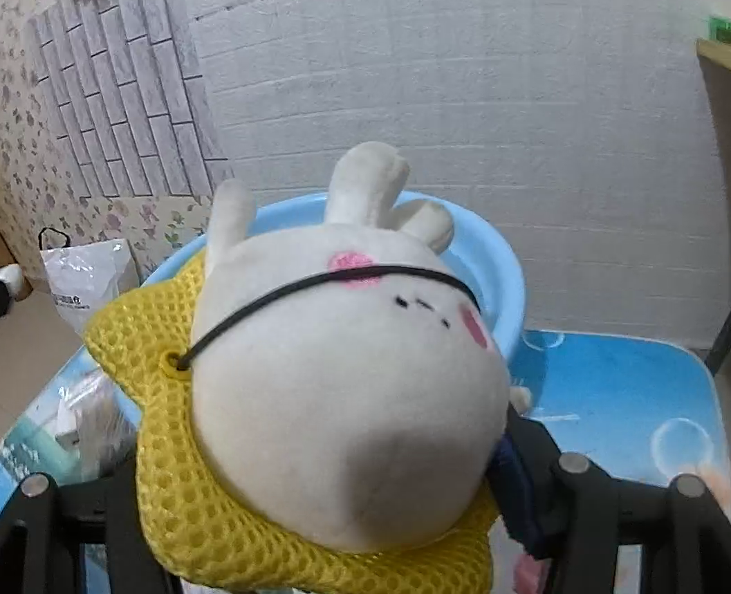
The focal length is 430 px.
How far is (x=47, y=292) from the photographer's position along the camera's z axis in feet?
5.444

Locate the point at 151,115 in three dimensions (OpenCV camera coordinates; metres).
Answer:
(-0.490, -0.406, 0.818)

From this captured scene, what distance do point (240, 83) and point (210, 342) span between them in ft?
2.566

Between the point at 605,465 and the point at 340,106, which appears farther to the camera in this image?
the point at 340,106

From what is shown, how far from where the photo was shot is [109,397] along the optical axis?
0.897 feet

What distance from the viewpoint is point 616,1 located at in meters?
0.427

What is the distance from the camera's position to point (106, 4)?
642mm

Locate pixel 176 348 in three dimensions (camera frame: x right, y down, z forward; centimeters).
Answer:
(-4.4, 1.2, 9.1)

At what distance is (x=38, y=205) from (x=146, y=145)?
30.43 inches

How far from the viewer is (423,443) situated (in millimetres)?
72

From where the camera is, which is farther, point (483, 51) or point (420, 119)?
point (420, 119)

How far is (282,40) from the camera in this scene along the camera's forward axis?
2.076 ft

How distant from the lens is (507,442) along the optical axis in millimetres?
88

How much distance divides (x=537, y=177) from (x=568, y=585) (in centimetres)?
71.4

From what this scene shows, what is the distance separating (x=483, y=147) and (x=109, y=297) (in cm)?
111.6

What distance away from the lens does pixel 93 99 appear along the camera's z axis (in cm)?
83.3

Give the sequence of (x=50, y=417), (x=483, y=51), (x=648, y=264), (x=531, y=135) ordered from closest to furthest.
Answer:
(x=50, y=417) < (x=483, y=51) < (x=531, y=135) < (x=648, y=264)

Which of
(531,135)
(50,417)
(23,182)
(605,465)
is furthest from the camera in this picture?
(23,182)

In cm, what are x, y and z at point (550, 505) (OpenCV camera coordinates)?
(3.6, 4.2, 7.1)

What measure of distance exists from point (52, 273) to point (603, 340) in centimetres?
143.4

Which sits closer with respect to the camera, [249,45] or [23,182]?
[249,45]

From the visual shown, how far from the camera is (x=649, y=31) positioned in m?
0.436

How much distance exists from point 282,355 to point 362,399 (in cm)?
1.6
